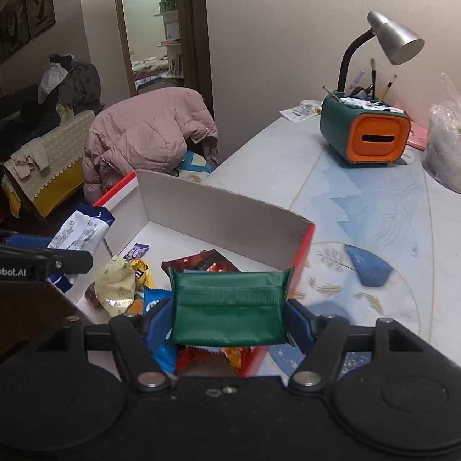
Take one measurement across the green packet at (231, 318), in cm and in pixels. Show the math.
Physical size ≈ 4.0 cm
Edges: (231, 272), (231, 346)
Apparent size = 346 - 272 = 74 px
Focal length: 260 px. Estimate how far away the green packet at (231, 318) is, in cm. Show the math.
Depth = focal length · physical size / apparent size = 260 · 4.0 / 74 = 14.1 cm
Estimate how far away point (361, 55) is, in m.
0.699
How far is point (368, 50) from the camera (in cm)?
66.8
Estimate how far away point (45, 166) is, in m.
1.254
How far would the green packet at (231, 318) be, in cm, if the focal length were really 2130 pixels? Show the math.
Depth = focal length · physical size / apparent size = 2130 · 4.0 / 74 = 115.1 cm
